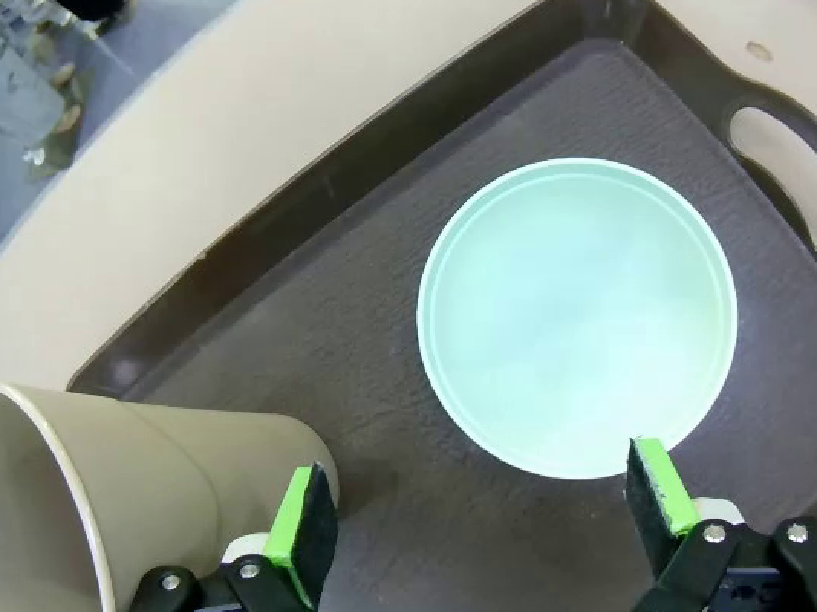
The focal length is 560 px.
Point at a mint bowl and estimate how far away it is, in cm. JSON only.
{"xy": [579, 317], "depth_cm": 21.7}
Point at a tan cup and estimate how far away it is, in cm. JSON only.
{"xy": [112, 494], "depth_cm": 9.8}
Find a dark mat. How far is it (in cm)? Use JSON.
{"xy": [354, 326], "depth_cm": 25.8}
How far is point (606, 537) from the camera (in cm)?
22.1
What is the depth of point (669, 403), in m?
0.185
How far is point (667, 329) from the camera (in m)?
0.198
